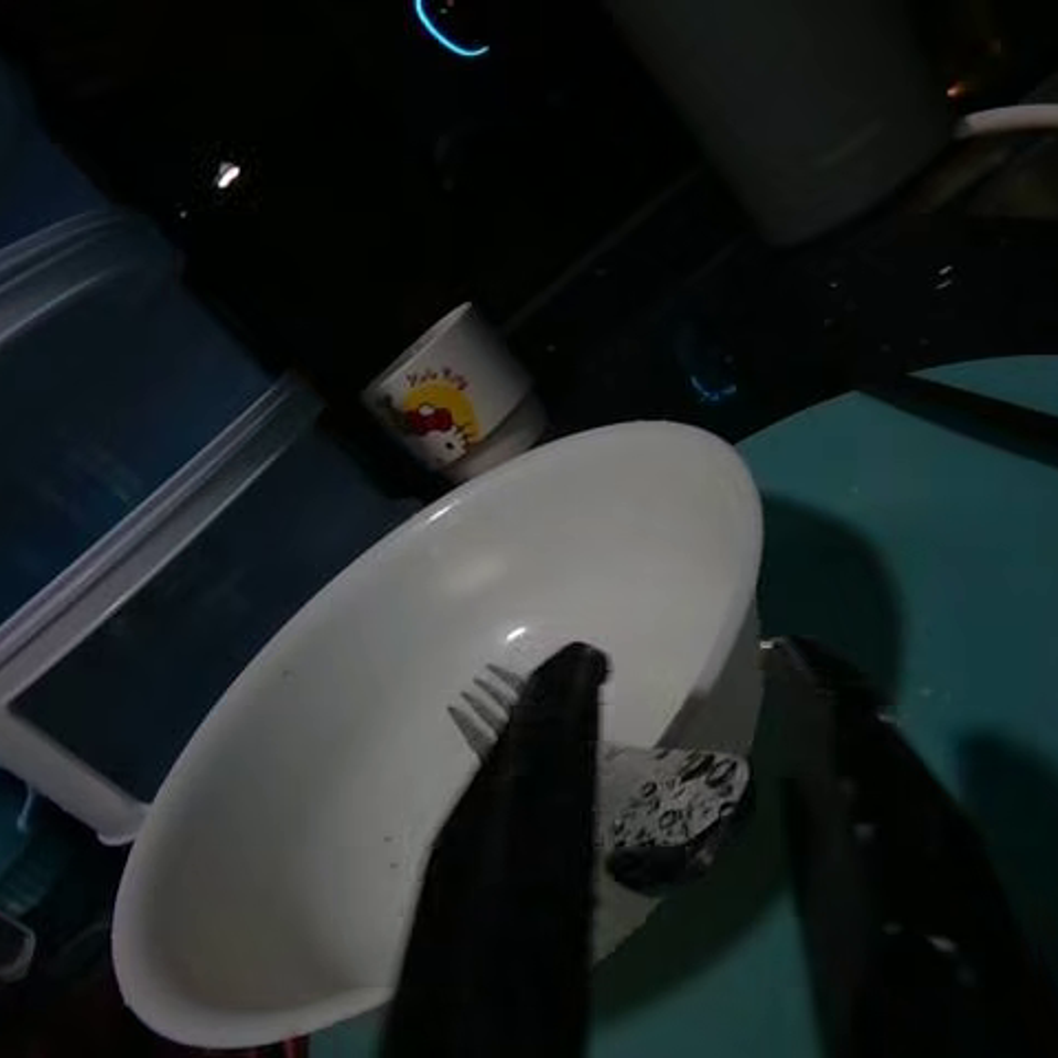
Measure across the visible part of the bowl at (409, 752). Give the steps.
True size: about 14.3 cm
Opposite edges: (115, 957), (759, 509)
Size in pixels = sqrt((759 - 115)^2 + (957 - 509)^2) = 784 px
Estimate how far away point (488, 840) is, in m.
0.076
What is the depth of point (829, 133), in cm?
41.7
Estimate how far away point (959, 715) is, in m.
0.158
